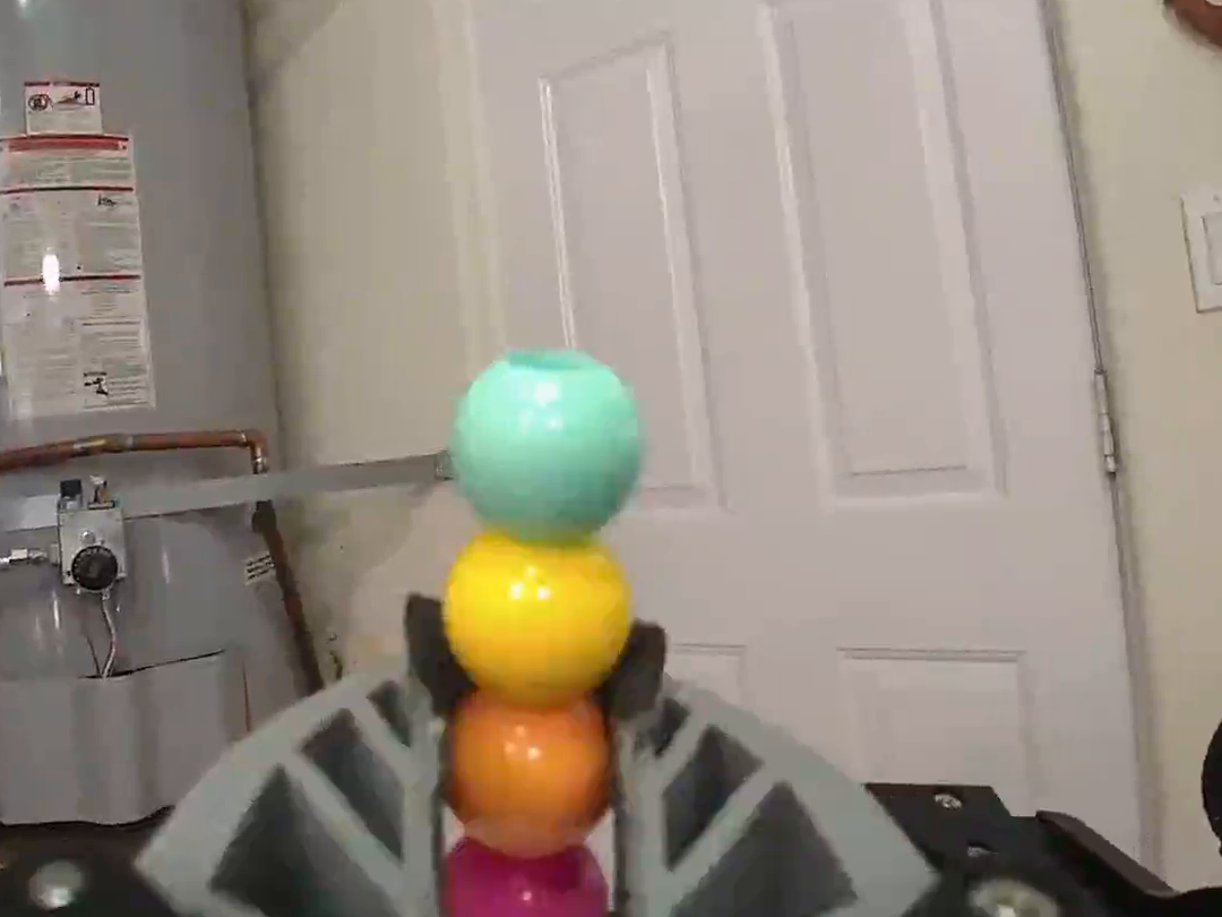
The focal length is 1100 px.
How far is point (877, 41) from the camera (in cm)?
126.1
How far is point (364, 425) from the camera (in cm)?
174.1
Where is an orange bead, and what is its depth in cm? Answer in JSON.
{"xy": [521, 774], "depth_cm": 9.8}
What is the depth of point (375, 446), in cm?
172.9
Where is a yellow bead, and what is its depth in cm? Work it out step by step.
Position in the image: (541, 619)
Opposite edges: (445, 609), (629, 633)
Apparent span = sqrt((629 - 445)^2 + (633 - 609)^2) = 186 px
Actual span: about 1.6 cm
Distance from the camera = focal length * actual span / apparent span = 1100 * 1.6 / 186 = 9.5 cm
